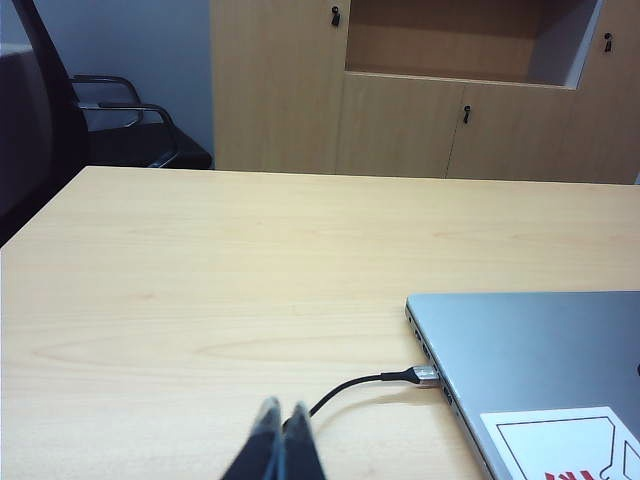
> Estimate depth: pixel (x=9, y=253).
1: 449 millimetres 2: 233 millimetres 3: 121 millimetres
1
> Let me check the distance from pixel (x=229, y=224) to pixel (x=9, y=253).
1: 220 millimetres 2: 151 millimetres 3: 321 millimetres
1
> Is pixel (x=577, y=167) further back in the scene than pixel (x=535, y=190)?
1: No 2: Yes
2
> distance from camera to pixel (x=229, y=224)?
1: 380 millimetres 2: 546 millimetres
2
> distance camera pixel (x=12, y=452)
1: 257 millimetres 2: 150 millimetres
1
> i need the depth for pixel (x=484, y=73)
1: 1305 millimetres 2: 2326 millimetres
2
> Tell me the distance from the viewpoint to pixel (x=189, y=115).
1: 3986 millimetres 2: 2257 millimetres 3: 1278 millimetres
2
